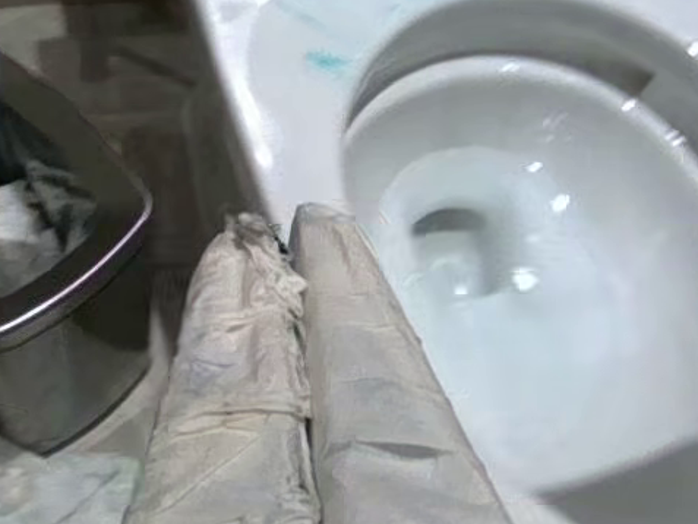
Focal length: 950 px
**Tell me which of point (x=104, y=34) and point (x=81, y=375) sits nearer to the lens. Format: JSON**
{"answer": "point (x=81, y=375)"}

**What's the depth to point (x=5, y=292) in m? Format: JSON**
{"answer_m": 0.645}

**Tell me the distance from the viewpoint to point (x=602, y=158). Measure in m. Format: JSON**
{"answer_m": 0.739}

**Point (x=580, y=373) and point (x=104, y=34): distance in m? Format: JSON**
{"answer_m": 0.718}

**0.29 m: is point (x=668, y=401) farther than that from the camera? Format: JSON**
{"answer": true}

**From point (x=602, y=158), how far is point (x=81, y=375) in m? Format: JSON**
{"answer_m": 0.441}

